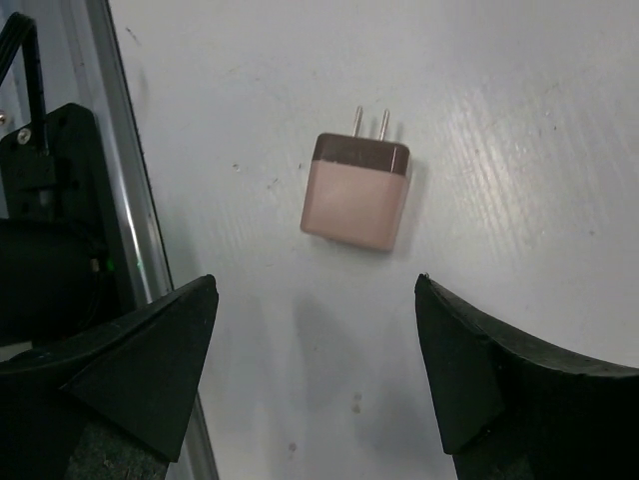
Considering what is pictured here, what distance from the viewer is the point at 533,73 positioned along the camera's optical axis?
6.70 inches

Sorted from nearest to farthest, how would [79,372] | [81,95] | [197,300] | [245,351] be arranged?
[79,372] < [197,300] < [245,351] < [81,95]

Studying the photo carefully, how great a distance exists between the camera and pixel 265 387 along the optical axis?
0.197 m

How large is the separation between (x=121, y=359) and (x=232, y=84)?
0.169 metres

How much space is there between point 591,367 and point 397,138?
0.138 meters

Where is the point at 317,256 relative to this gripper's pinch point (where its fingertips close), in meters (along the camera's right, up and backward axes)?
(0.000, 0.009, -0.044)

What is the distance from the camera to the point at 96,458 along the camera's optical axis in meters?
0.076

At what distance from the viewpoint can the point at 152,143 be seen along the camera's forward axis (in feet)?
0.738

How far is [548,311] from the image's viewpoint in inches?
6.44

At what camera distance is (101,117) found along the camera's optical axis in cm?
23.0

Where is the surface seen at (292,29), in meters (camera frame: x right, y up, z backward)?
(-0.018, 0.109, -0.204)

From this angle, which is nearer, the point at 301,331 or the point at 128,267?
the point at 301,331

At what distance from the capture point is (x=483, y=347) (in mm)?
83

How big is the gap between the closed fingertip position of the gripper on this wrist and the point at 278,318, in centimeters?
5.6

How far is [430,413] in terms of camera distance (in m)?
0.174

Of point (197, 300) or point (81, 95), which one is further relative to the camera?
point (81, 95)

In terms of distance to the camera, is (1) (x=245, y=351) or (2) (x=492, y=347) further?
(1) (x=245, y=351)

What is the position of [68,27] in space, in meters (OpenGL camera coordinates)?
(-0.163, 0.132, -0.244)

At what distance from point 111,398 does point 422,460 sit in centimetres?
14.5

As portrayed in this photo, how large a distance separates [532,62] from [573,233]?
0.077 metres

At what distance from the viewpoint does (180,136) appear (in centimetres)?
22.0

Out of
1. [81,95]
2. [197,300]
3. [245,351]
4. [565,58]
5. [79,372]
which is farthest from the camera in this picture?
[81,95]

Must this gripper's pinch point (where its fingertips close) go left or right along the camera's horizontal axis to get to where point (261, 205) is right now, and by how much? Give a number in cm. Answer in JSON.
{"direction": "left", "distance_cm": 2.9}

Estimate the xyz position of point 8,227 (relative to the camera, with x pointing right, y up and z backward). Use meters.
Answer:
(-0.149, 0.005, -0.181)

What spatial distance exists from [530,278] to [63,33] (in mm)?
303

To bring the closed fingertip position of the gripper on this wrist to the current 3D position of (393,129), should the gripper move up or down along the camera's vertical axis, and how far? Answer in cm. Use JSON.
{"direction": "up", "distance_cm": 7.0}

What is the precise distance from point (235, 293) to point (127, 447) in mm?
121
